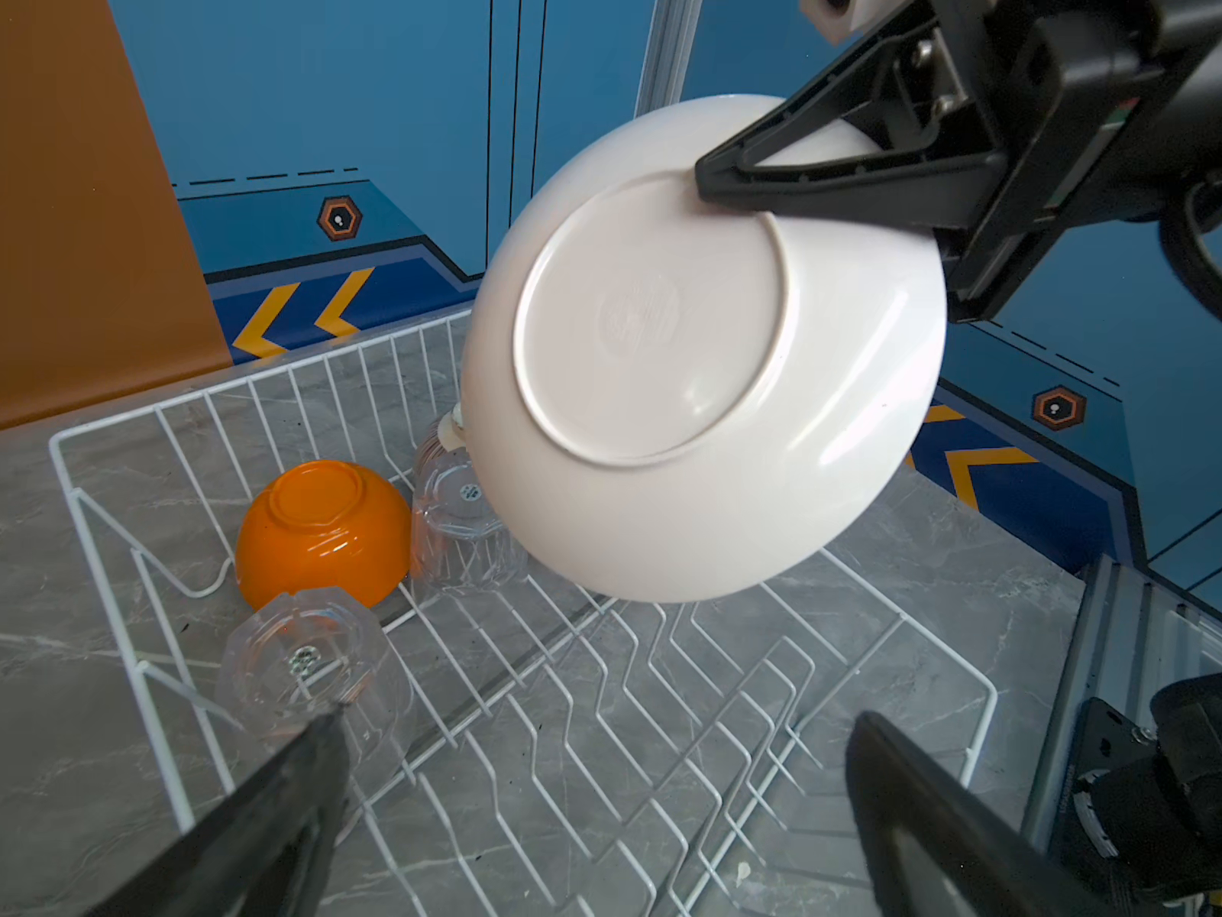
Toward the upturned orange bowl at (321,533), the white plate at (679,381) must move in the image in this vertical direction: down.
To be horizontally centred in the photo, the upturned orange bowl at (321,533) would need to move right.
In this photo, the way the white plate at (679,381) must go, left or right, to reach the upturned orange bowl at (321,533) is left.
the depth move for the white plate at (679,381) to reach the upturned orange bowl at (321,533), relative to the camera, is farther
